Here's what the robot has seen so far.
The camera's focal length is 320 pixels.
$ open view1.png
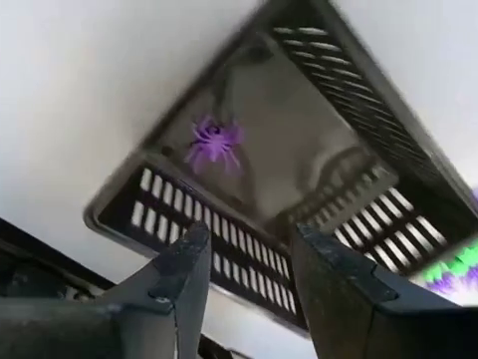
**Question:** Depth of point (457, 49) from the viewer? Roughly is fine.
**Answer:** 7 inches

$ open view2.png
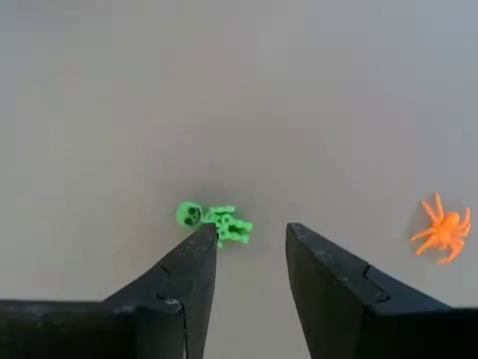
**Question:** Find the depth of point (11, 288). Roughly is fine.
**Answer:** 6 inches

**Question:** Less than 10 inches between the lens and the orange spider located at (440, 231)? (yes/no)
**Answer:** Yes

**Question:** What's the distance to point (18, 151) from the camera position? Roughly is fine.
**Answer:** 6 inches

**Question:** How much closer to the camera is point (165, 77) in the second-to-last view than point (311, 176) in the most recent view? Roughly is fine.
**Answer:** 1 inch

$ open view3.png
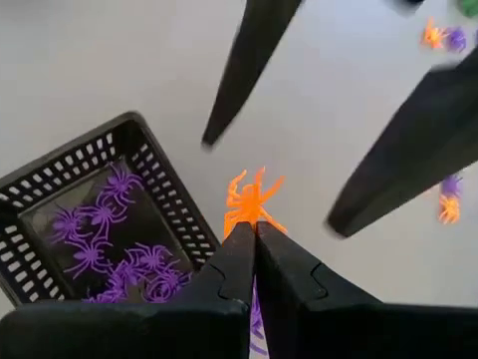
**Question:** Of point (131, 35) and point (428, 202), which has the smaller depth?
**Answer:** Point (131, 35)

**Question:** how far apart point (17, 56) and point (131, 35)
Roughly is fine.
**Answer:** 3 inches

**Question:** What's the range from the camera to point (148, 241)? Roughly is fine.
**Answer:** 10 inches

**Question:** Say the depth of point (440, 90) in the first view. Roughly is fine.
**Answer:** 7 inches

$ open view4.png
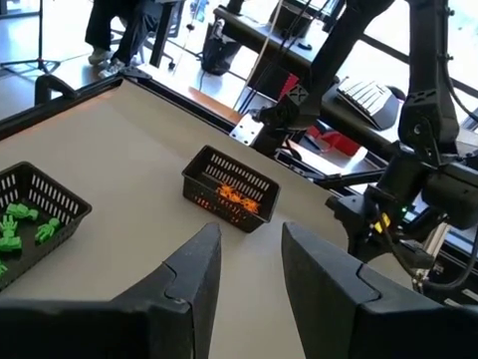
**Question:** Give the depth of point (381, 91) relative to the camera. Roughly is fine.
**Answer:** 45 inches

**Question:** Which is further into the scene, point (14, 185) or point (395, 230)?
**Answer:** Point (395, 230)

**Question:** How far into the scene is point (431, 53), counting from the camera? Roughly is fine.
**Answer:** 18 inches

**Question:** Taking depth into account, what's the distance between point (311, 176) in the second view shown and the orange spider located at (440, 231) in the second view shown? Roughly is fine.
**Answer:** 3 inches

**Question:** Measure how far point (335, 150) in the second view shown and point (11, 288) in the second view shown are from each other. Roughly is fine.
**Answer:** 7 inches

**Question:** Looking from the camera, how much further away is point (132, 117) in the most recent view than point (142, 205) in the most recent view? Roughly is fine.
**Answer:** 6 inches

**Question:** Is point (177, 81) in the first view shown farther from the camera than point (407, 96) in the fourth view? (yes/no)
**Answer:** No

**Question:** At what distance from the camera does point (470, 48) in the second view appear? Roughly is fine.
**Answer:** 7 inches

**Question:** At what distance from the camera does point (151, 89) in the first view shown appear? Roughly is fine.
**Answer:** 6 inches

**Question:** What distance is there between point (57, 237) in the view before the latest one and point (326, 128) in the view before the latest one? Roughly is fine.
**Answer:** 10 inches

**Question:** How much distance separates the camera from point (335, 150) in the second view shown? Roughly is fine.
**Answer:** 6 inches

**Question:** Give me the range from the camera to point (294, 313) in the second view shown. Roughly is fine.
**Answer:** 6 inches

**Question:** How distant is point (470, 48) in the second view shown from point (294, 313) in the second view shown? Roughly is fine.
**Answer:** 6 inches

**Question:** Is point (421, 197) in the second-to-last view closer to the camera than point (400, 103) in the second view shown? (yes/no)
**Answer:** No

